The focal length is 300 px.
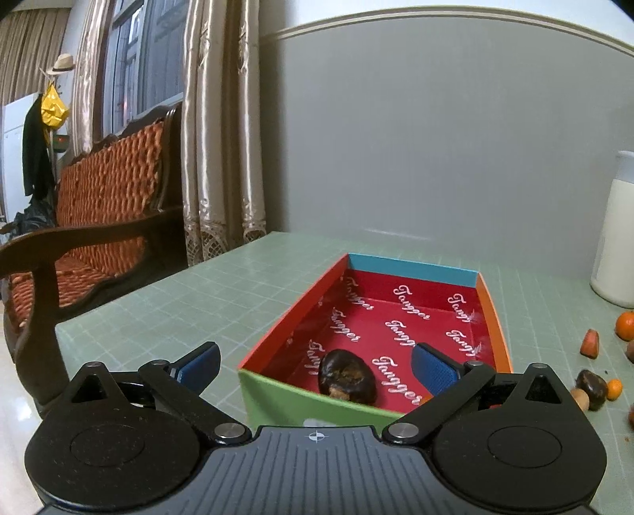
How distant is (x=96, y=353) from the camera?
24.2 centimetres

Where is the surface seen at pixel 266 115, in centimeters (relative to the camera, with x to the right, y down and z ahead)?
(-13.1, -41.4, 68.9)

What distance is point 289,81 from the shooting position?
2.056 ft

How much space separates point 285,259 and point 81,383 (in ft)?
1.487

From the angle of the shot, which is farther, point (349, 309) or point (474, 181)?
point (474, 181)

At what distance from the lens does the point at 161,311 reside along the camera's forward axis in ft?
1.092

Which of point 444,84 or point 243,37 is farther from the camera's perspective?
point 243,37

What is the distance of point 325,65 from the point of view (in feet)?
1.878

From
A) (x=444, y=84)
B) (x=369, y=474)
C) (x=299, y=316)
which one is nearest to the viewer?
(x=369, y=474)

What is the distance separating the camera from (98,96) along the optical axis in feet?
3.983

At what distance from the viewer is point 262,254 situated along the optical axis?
0.547m

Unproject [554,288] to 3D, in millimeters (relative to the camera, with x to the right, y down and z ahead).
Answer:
(410, 28, 387)

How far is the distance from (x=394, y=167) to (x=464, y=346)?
429mm

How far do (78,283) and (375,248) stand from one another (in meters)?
0.953

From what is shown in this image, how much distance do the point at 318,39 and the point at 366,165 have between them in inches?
13.87

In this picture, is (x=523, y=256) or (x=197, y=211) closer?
(x=523, y=256)

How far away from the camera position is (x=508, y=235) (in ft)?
1.634

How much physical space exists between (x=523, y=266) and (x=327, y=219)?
1.509 feet

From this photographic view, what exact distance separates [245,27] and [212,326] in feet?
2.329

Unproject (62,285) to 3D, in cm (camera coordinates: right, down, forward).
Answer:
(-85.5, 4.1, 72.1)

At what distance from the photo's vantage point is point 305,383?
0.230 m

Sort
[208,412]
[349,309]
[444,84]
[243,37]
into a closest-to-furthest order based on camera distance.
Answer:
1. [208,412]
2. [349,309]
3. [444,84]
4. [243,37]

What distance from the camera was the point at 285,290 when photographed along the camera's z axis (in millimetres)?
400
